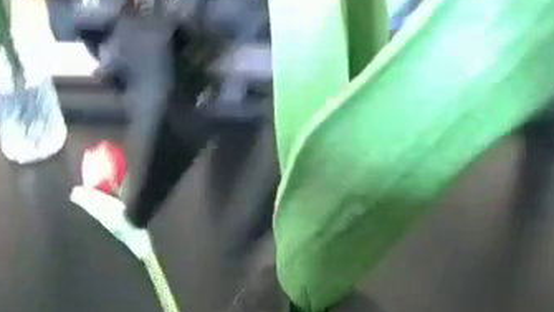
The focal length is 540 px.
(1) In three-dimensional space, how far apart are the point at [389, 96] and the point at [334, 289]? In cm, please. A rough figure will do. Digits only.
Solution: 3
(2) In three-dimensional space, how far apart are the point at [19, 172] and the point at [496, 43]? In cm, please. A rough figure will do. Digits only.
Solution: 53
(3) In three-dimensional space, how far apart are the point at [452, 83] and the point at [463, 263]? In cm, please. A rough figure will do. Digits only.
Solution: 40
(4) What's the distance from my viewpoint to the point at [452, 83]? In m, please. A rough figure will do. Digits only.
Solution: 0.07
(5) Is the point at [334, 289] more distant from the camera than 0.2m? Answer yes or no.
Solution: No
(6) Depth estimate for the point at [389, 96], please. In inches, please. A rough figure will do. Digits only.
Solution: 3
